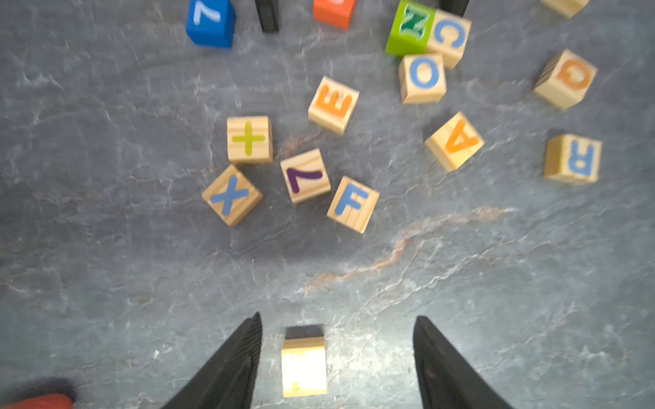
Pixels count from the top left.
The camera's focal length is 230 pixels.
The axial distance from the jaws to the plus-sign cube near (250, 139) is 11 cm.
Compared with the jaws, the plus-sign cube near (250, 139) is off to the left.
To face the plus-sign cube near (250, 139) head-on, the arm should shift in its camera frame up.
